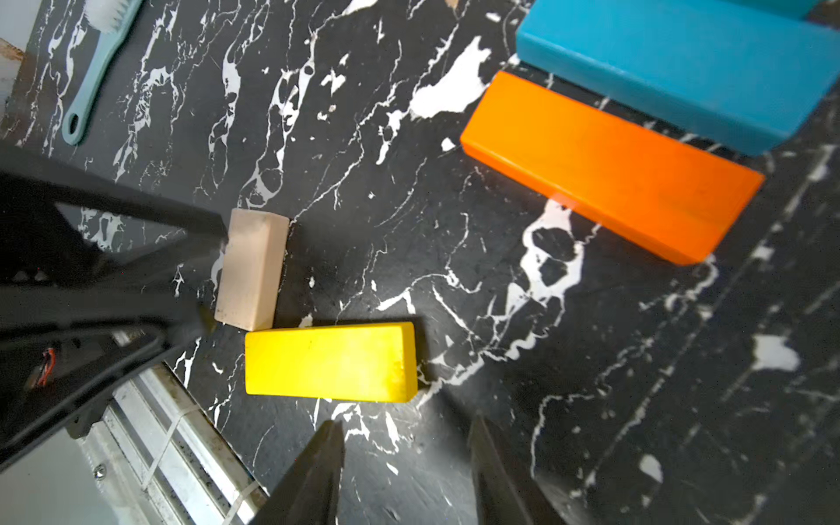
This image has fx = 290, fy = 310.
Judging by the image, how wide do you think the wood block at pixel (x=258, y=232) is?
3.1 cm.
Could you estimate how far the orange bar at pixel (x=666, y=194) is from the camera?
9.5 cm.
